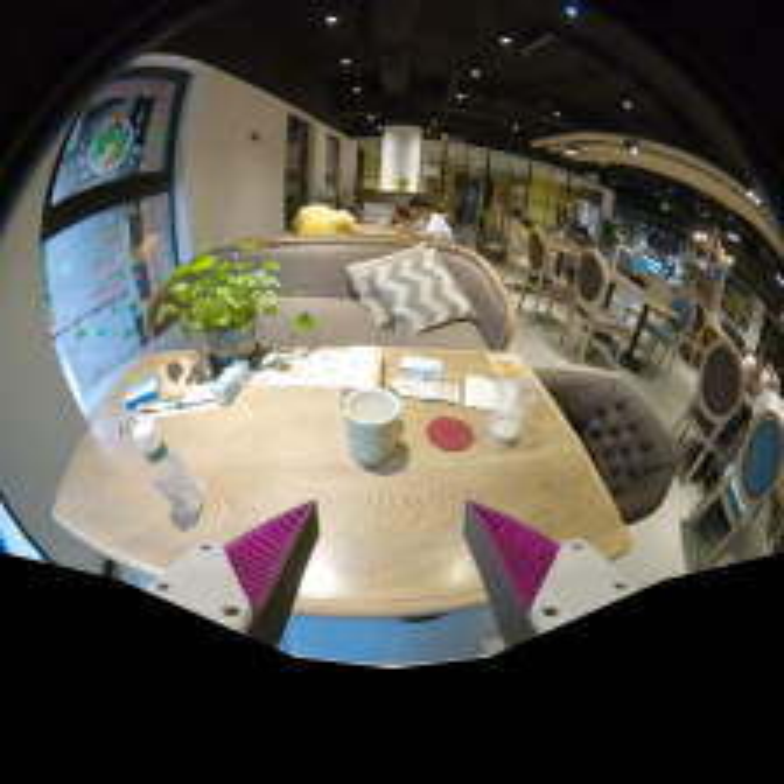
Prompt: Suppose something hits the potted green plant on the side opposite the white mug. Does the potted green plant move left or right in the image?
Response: Right.

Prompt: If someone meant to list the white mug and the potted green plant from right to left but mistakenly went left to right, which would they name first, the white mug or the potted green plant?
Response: The potted green plant.

